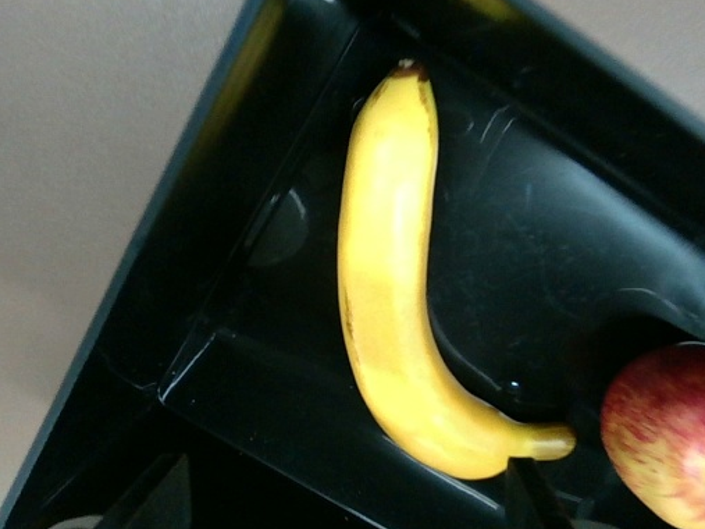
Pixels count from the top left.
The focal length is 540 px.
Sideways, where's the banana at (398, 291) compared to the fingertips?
Right 0.017 metres.
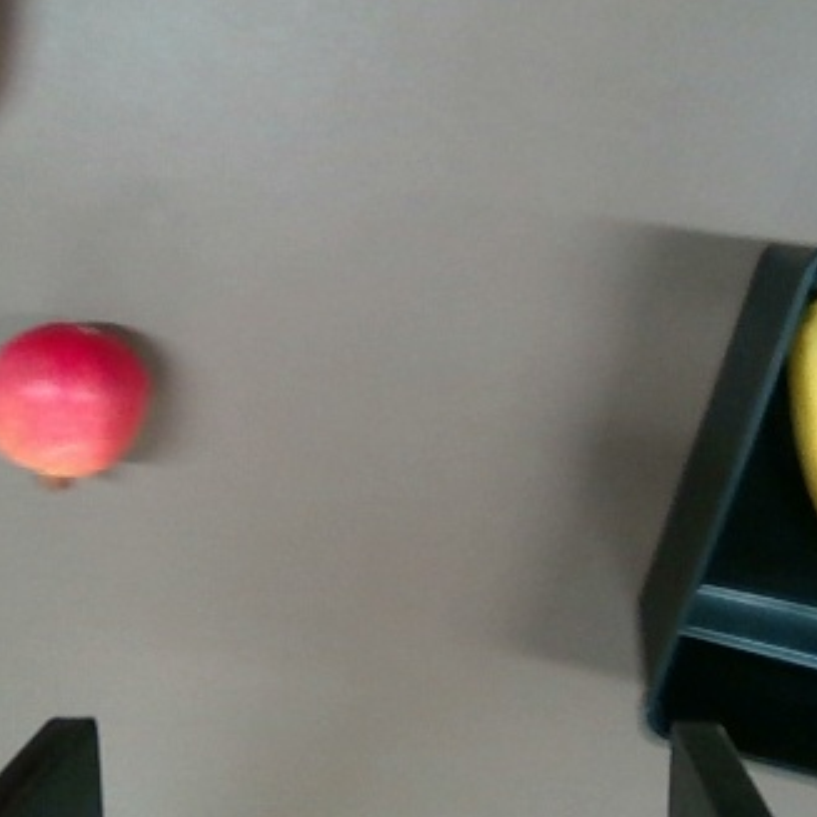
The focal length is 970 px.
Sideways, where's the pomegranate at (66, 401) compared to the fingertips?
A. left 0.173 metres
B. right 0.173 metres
A
